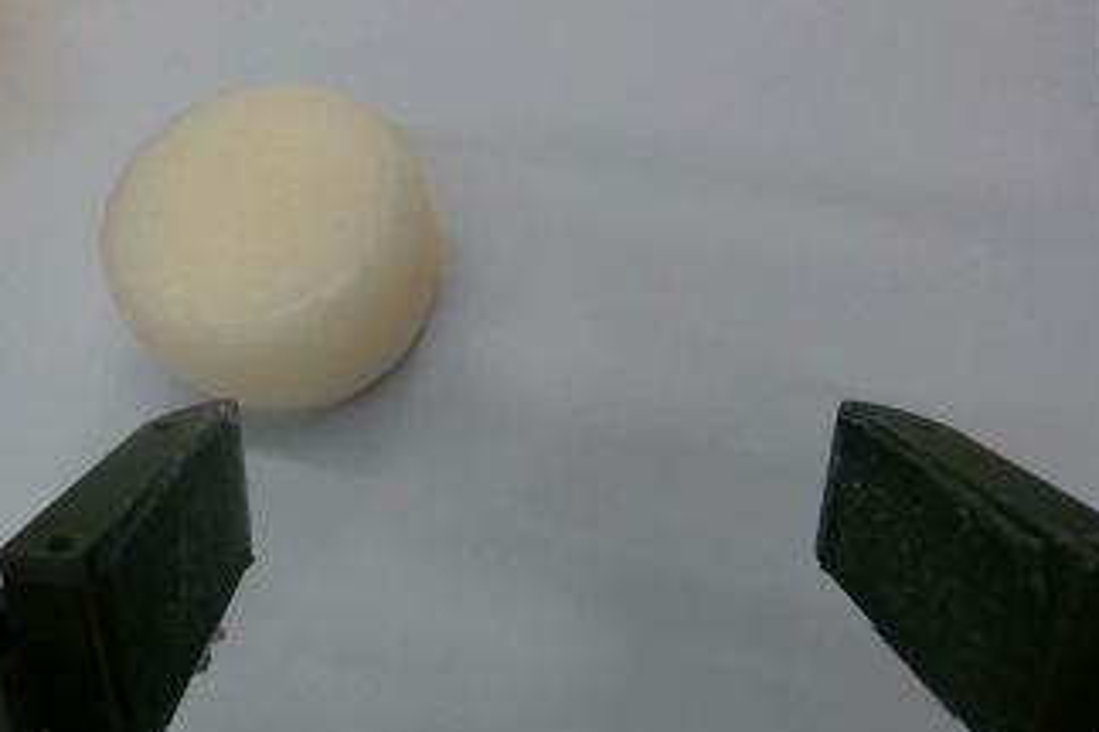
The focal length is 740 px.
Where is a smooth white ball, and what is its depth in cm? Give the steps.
Position in the image: (267, 236)
Edges: (162, 130), (393, 361)
Apparent span = √((393 − 162)² + (361 − 130)²) = 327 px
Actual span ≈ 6.7 cm
Depth = focal length × actual span ÷ apparent span = 740 × 6.7 ÷ 327 = 15.2 cm
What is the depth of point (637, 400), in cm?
15.5
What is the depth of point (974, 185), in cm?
16.4
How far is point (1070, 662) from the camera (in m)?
0.063
